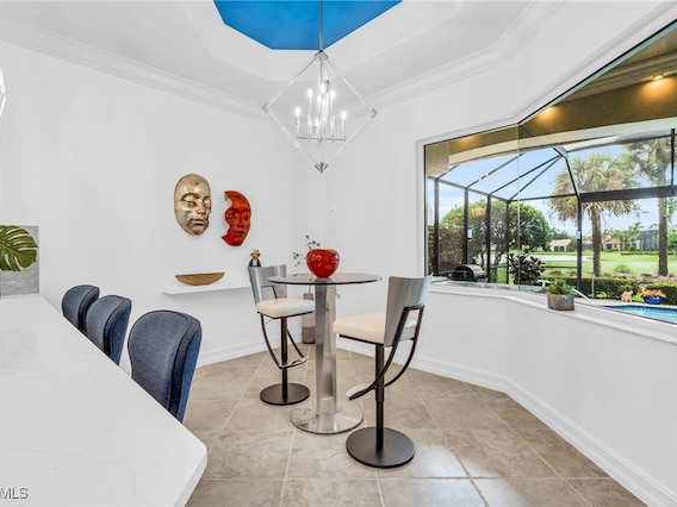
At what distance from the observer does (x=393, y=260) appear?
3716 mm

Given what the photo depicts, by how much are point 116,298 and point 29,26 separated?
2.42 meters

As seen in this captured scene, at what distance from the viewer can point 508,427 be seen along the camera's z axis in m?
2.38

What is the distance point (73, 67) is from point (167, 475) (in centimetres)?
346

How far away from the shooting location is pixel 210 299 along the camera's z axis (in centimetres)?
363

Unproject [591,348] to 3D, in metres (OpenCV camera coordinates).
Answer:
(1.48, 0.55, 2.11)

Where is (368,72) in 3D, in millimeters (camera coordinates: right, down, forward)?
(279, -1712, 3318)

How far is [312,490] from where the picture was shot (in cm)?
175

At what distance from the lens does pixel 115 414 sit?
2.11 feet

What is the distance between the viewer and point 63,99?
2690mm

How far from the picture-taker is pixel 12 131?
2.45 meters

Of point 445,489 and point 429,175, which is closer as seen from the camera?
point 445,489

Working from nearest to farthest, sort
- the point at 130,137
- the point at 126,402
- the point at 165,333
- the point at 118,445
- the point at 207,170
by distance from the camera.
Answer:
the point at 118,445
the point at 126,402
the point at 165,333
the point at 130,137
the point at 207,170

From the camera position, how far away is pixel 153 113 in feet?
10.6

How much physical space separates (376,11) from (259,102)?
165 cm

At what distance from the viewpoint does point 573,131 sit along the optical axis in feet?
8.17

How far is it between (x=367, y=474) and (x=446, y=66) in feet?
10.8

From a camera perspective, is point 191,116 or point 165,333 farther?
point 191,116

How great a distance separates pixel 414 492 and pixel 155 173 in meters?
3.20

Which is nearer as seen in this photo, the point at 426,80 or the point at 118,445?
the point at 118,445

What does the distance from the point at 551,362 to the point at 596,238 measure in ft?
2.87

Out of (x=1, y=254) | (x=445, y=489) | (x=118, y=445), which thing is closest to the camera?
(x=118, y=445)

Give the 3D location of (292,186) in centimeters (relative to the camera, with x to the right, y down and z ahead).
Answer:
(-59, -85, 442)
